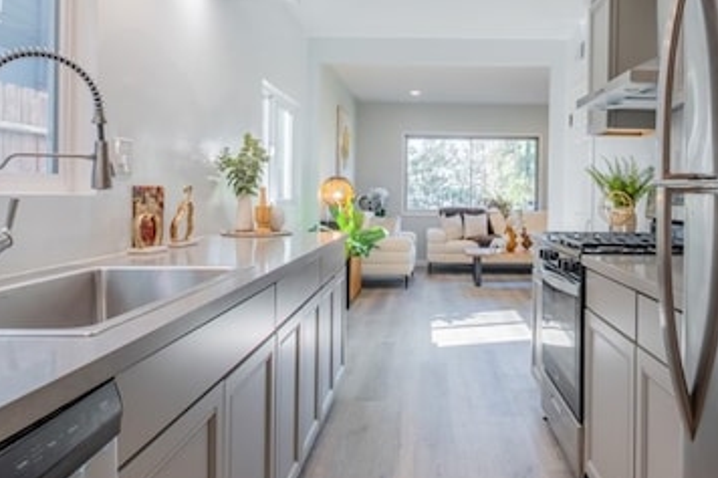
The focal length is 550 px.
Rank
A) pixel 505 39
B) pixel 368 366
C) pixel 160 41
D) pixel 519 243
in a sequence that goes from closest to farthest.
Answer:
pixel 160 41 < pixel 368 366 < pixel 505 39 < pixel 519 243

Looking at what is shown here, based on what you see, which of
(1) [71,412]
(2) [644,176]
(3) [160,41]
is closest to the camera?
(1) [71,412]

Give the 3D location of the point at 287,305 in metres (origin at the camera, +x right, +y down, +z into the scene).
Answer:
(-0.22, 0.21, 1.91)

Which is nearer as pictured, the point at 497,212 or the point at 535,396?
the point at 535,396

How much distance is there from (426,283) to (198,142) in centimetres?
470

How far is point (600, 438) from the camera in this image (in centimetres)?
183

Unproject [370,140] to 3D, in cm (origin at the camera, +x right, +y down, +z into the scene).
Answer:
(23, -159, 873)

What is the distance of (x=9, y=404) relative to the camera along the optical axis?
0.67 m

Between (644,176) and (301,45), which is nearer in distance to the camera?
(644,176)

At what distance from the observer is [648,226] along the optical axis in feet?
9.33

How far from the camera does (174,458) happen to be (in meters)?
1.12

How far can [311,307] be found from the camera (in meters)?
2.33

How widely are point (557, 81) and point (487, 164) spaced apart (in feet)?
11.9

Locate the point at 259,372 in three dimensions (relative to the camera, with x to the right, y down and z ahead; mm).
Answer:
(-258, 360, 1617)

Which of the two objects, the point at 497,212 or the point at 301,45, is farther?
the point at 497,212

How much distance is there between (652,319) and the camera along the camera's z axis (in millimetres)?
1331

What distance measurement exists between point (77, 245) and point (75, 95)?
484mm

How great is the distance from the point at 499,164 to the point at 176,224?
6939 millimetres

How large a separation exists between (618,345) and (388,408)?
159cm

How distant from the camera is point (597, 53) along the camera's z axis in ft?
8.90

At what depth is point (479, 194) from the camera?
28.5 ft

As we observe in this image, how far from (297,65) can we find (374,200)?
3.23 meters

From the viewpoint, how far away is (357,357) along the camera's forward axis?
12.6 feet
